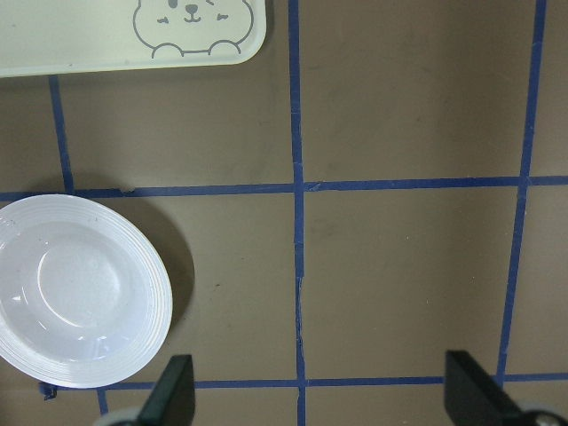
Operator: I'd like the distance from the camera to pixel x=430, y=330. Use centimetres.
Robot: ~47.4 cm
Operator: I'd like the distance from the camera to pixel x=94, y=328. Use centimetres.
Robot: ~46.8 cm
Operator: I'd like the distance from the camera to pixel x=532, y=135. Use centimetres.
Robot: ~41.9 cm
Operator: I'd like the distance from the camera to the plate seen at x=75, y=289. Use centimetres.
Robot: ~45.9 cm
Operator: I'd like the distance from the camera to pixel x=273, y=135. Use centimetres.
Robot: ~42.2 cm
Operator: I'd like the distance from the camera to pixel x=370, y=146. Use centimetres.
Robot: ~42.3 cm
